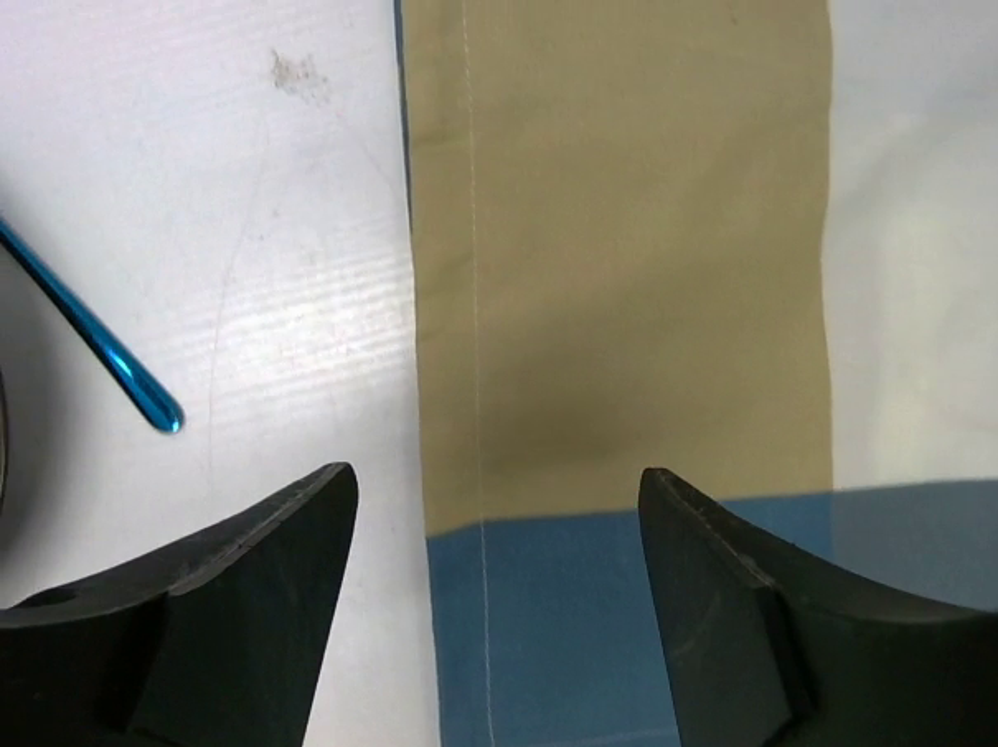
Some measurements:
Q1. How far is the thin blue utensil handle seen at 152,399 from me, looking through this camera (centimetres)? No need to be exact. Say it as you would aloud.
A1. twenty-three centimetres

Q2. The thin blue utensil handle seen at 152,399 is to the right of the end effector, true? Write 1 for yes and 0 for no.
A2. 0

